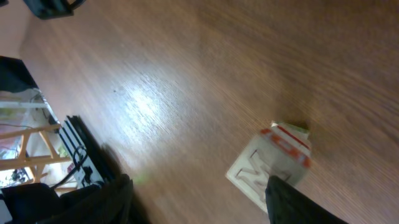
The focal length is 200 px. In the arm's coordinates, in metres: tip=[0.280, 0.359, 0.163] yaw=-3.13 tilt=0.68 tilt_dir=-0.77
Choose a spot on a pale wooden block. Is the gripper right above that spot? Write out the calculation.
Pale wooden block: pixel (268, 167)
Spot straight below the gripper: (268, 144)
Gap right in the picture ≈ 0.027 m
Gap up in the picture ≈ 0.006 m (measured parallel to the ground, though from here the point appears below the landing spot)
Picture right, in the arm's axes = (cos(yaw), sin(yaw)) = (cos(-3.13), sin(-3.13)) = (-1.000, -0.012)
Picture up, in the arm's axes = (-sin(yaw), cos(yaw)) = (0.012, -1.000)
Move = gap right * picture right + gap up * picture up = 0.027 * (-1.000, -0.012) + 0.006 * (0.012, -1.000) = (-0.027, -0.006) m
Target = tip + move = (0.280, 0.359) + (-0.027, -0.006) = (0.253, 0.353) m
Distance to move = sqrt((-0.027)^2 + (-0.006)^2) = 0.028 m
Lined up (within 0.02 m)? 0.028 >= 0.02, so no
